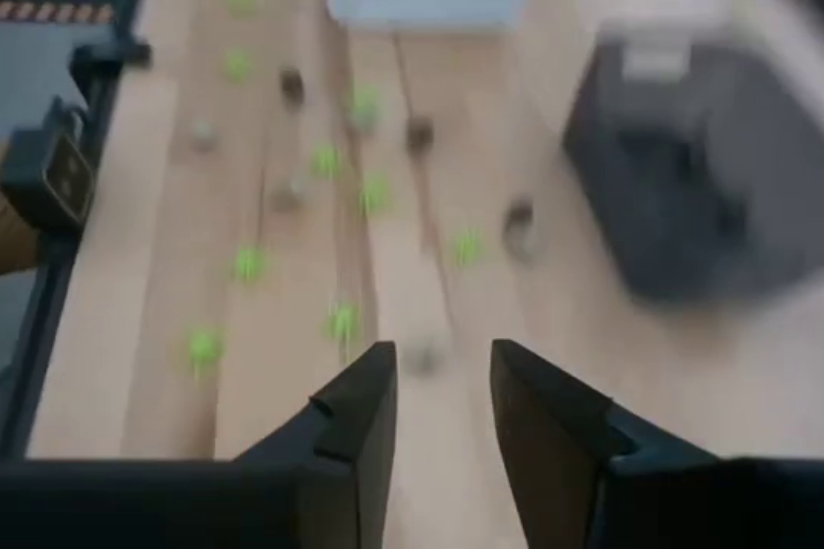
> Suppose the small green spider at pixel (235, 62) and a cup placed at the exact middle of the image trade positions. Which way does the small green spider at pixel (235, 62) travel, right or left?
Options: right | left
right
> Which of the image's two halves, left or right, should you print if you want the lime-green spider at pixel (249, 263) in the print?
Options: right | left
left
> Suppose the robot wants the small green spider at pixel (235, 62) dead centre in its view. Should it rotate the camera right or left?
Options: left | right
left
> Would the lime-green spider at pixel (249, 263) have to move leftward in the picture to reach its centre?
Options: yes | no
no
